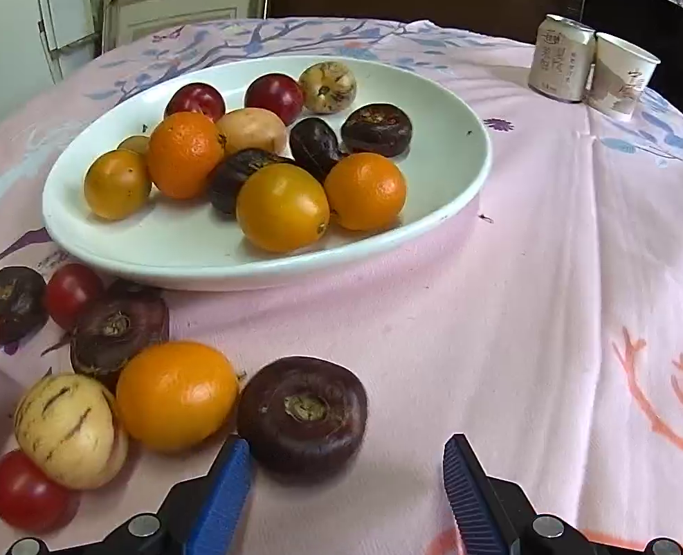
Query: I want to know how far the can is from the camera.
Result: roughly 36 cm
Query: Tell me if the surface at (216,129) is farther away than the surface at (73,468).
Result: yep
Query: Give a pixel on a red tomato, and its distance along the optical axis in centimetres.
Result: (71,294), 15 cm
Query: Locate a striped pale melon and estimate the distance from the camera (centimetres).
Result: (70,429), 10 cm
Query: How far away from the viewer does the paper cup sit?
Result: roughly 33 cm
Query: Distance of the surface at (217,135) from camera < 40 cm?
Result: yep
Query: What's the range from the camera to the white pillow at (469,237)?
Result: no white pillow visible
